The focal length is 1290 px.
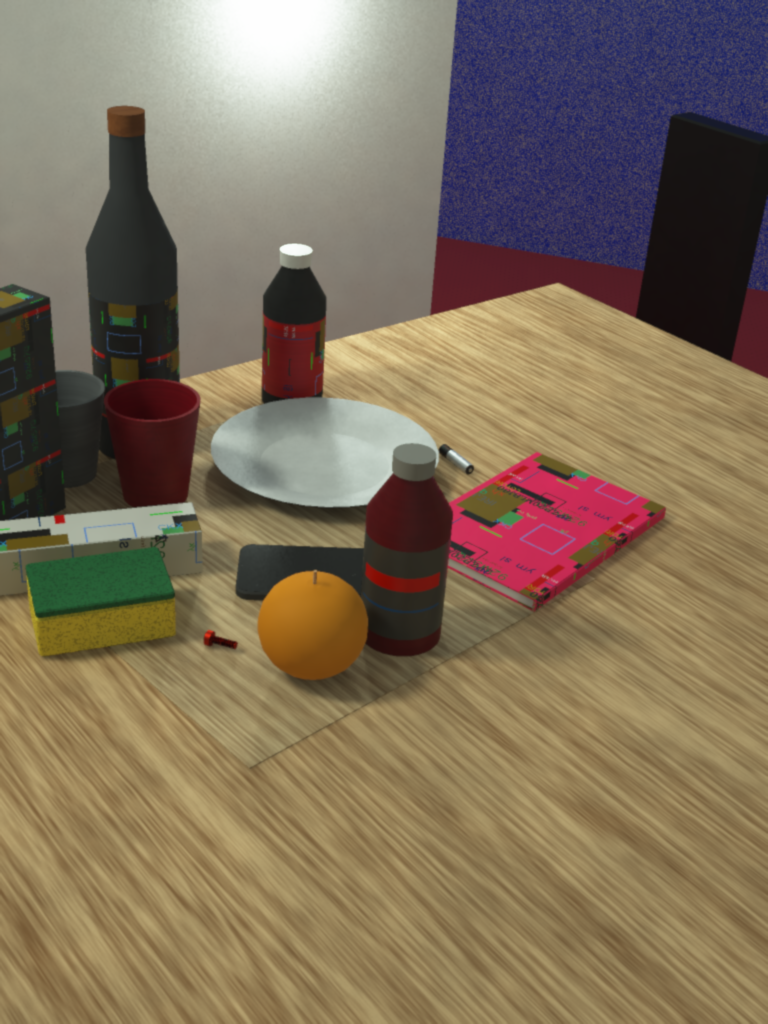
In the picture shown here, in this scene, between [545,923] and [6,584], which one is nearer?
[545,923]

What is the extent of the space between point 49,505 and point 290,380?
0.284 meters

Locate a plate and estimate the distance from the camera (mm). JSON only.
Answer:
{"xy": [314, 449], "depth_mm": 1192}

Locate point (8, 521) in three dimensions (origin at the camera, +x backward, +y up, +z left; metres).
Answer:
(-0.989, -0.007, 0.287)

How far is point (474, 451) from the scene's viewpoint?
3.999 ft

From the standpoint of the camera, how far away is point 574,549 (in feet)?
3.475

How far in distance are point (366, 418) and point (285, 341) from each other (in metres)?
0.105

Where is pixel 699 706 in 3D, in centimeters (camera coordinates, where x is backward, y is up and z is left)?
(-91.4, -13.7, -22.3)

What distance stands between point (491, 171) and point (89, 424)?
3328mm

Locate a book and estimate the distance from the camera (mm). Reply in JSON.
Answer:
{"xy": [542, 528], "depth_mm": 1084}

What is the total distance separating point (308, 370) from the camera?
1243mm

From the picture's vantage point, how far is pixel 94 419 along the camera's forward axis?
109.0 centimetres

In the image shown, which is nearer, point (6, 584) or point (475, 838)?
point (475, 838)

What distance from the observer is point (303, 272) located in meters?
1.207

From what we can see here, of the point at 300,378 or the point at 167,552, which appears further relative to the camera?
the point at 300,378

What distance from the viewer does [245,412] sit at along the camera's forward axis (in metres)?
1.213

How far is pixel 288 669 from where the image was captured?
88.5 centimetres

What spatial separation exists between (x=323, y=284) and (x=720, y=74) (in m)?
2.595

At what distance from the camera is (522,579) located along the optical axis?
3.335 feet
